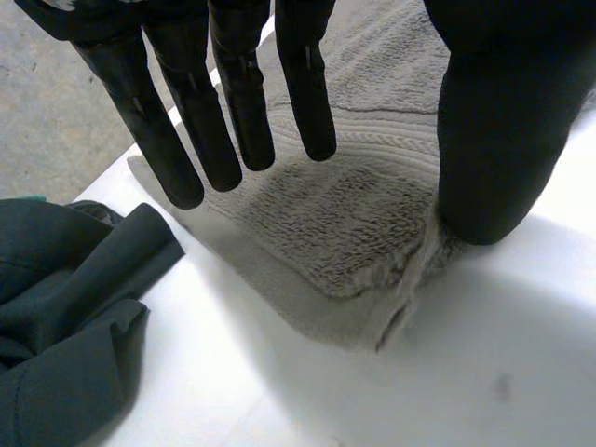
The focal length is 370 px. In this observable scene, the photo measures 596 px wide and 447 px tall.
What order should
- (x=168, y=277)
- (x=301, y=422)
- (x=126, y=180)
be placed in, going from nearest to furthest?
(x=301, y=422) → (x=168, y=277) → (x=126, y=180)

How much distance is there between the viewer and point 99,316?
0.18 metres

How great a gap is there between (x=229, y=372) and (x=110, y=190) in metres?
0.37

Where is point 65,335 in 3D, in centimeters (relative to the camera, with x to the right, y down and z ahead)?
(-11.1, 5.2, 17.3)

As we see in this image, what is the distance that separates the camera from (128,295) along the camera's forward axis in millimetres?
192

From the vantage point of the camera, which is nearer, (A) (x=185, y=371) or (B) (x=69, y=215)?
(A) (x=185, y=371)

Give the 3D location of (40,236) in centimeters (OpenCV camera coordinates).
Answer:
(-13.7, 0.5, 19.2)

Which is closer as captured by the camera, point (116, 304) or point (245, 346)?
point (245, 346)

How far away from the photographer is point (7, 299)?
17.6 cm

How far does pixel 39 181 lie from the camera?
0.52 m

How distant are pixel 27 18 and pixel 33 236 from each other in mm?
441

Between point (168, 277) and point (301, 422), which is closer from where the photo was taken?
point (301, 422)

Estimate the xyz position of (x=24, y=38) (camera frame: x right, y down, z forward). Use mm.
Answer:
(-354, -243, 469)

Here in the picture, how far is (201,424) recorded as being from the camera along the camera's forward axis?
4.70 inches

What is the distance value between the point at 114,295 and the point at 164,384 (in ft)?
0.23

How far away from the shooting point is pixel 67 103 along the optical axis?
1.675 ft

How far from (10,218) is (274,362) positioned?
165 mm

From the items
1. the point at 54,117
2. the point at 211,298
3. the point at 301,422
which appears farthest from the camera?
the point at 54,117

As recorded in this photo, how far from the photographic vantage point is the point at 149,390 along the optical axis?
0.470 feet

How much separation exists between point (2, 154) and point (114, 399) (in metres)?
0.51

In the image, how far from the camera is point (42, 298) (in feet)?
0.56

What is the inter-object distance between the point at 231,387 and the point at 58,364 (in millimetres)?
75

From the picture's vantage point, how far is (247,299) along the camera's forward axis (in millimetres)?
151
